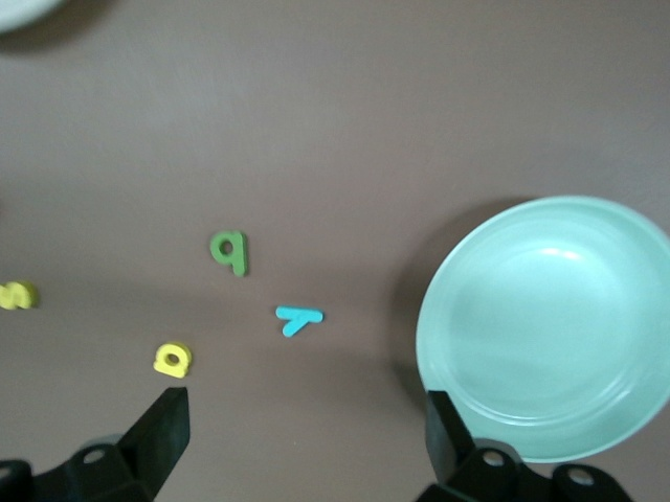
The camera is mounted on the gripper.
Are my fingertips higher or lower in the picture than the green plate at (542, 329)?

lower

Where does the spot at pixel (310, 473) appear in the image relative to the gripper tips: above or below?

below

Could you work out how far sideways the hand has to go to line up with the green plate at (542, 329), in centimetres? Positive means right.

+16.9

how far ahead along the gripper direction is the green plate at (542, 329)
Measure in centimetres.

14.2

